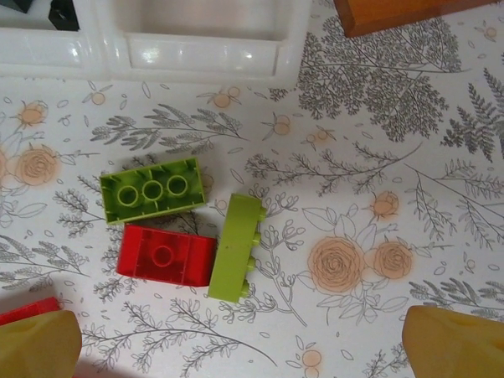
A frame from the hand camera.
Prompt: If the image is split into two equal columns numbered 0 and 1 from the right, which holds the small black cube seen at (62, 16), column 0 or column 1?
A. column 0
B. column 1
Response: B

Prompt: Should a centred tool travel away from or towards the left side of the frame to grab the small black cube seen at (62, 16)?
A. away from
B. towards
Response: B

